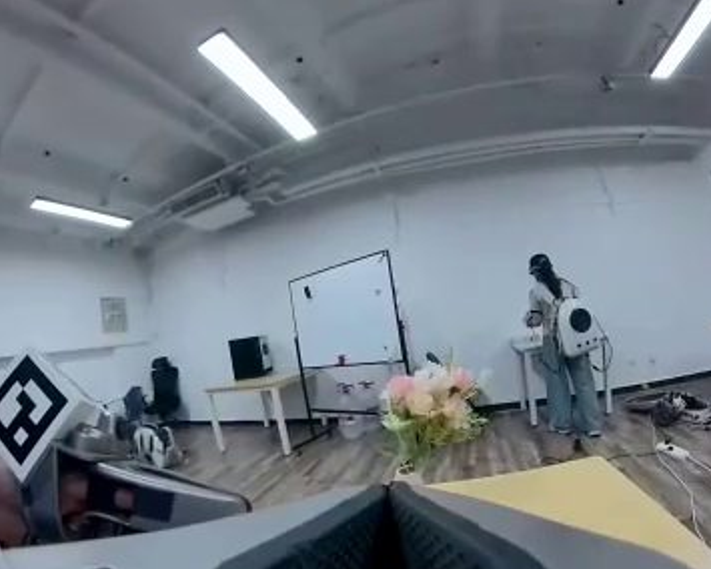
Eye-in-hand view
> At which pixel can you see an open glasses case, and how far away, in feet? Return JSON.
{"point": null, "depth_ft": null}
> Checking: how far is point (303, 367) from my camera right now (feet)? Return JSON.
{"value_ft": 10.0}
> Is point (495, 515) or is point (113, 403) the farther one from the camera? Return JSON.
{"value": "point (113, 403)"}
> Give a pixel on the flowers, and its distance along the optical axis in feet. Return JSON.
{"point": [427, 395], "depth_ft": 1.3}
